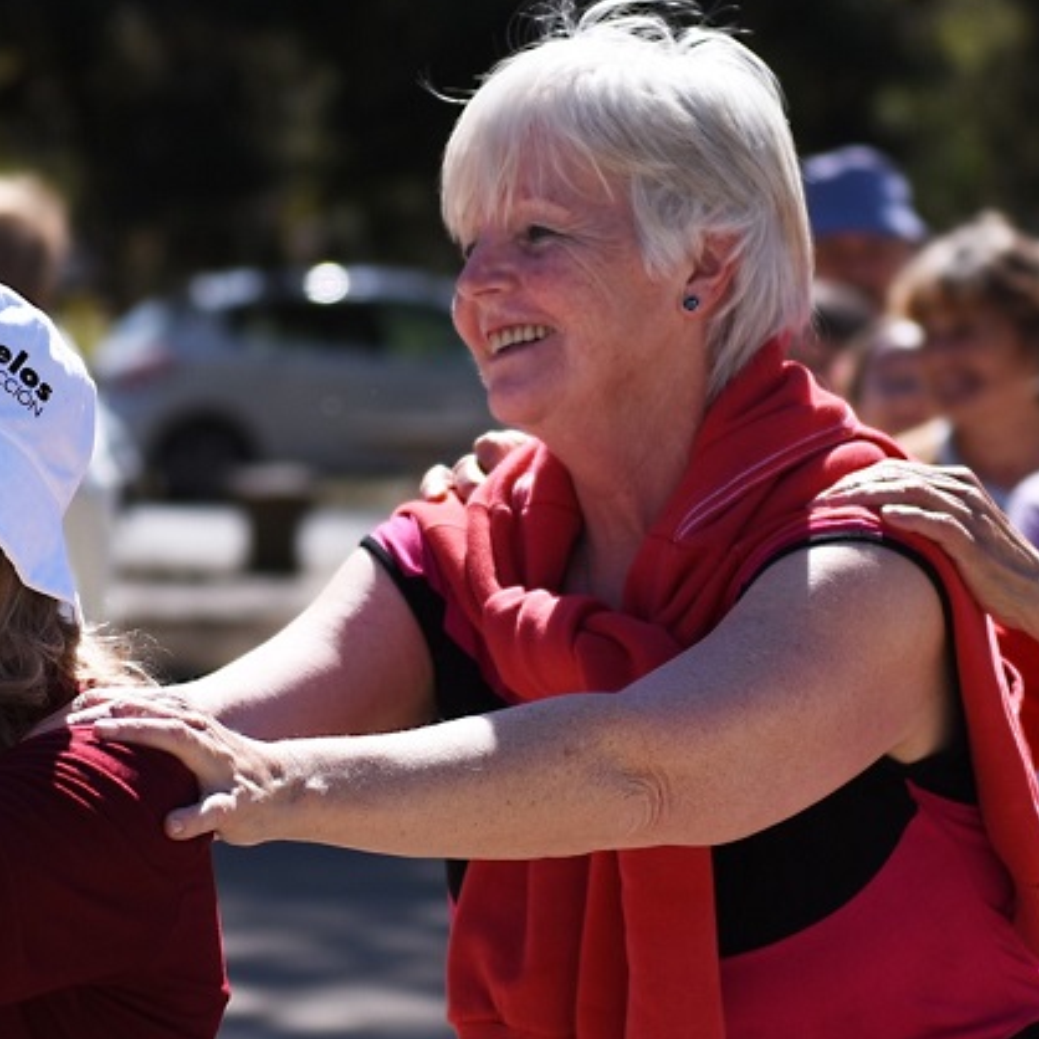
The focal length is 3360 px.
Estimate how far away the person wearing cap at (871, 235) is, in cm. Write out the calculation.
Opposite edges: (870, 145), (870, 302)
Real size ≈ 36.6 cm
Size in the image = 302 − 145 = 157 px
Depth = focal length × real size ÷ size in the image = 3360 × 36.6 ÷ 157 = 783.3 cm
